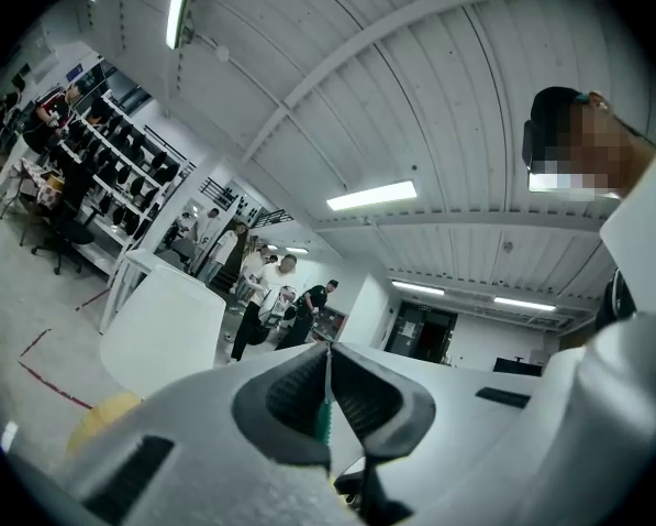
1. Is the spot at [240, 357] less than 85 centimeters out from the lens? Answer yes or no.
no
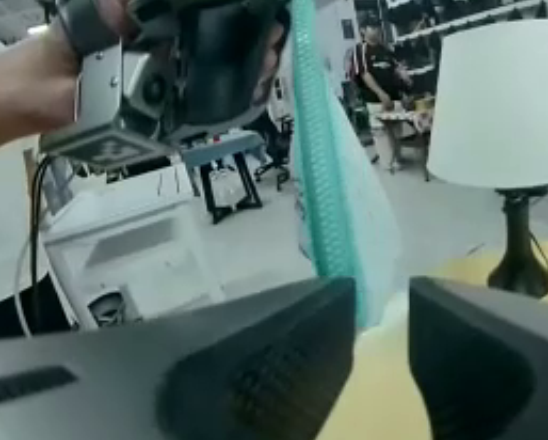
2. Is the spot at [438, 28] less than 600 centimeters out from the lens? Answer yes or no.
yes
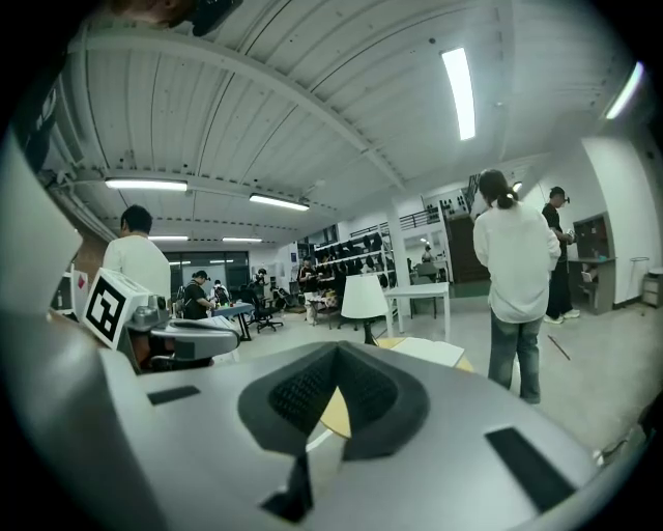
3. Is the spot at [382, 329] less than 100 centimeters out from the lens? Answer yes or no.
no
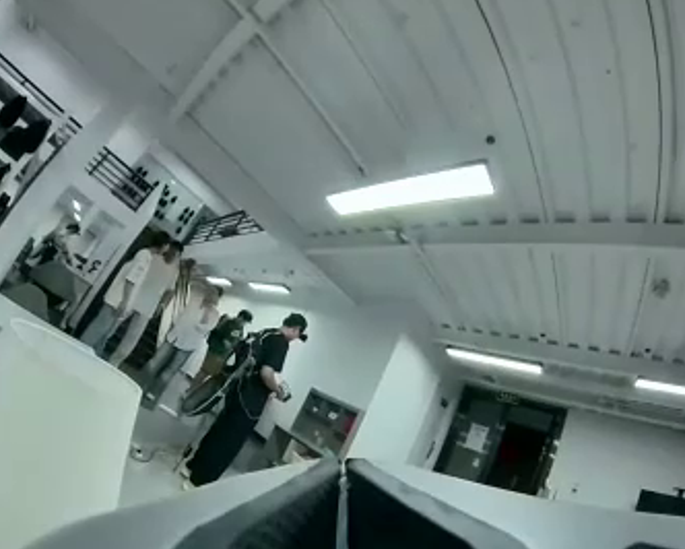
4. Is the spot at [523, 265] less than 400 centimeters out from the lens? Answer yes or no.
yes
